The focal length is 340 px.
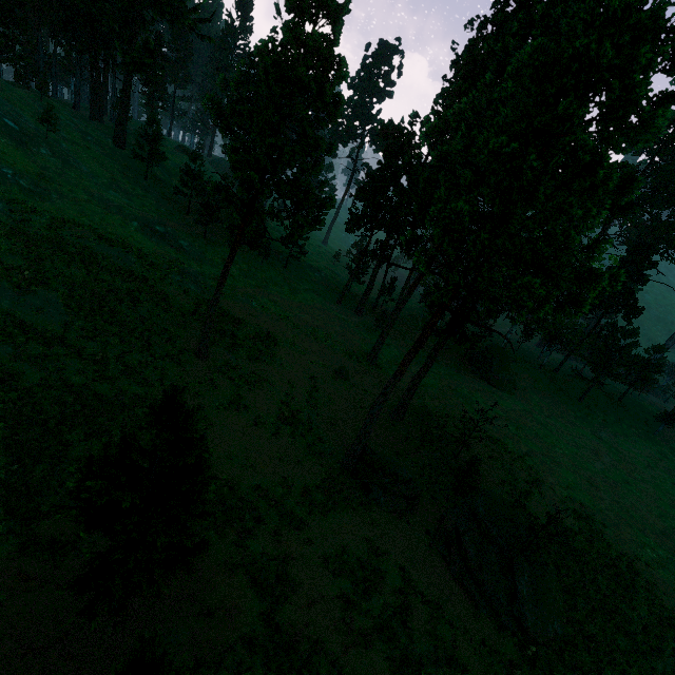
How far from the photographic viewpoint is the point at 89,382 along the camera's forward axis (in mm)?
19375

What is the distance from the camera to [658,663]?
752 inches

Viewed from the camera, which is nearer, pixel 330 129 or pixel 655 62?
pixel 655 62

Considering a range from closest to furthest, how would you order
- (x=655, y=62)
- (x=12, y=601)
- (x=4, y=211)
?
(x=12, y=601) < (x=655, y=62) < (x=4, y=211)

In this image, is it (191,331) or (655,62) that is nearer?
(655,62)

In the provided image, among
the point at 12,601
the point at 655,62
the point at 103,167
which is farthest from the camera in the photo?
the point at 103,167

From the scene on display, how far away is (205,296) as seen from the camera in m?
34.7

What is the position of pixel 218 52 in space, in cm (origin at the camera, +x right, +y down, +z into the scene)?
(-2630, -6324, 7481)

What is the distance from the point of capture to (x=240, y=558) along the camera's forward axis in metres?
14.9

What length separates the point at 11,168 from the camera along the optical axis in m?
29.4

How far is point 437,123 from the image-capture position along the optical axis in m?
16.2

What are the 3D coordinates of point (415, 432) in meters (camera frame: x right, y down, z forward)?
(7.12, 8.76, 30.98)

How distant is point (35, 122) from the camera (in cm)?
3962

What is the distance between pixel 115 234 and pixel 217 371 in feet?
63.0

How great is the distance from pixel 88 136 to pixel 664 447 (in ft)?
322

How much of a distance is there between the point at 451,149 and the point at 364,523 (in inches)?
850

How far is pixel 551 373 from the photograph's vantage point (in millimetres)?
59844

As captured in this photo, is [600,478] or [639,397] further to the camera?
[639,397]

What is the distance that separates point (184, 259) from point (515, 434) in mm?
42030

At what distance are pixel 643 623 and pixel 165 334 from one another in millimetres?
37641

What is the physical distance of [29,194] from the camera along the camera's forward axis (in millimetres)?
29203

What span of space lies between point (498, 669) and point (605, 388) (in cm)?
6270

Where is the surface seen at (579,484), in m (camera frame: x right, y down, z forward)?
(24.23, 14.73, 33.78)
